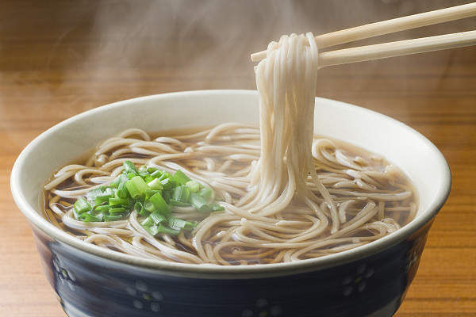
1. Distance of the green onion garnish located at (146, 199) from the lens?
40 centimeters.
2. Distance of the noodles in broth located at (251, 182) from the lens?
44 centimeters.
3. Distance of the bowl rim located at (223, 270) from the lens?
31 centimeters.
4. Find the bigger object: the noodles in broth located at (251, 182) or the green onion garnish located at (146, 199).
The noodles in broth.
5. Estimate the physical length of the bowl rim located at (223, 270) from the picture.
14 centimeters.
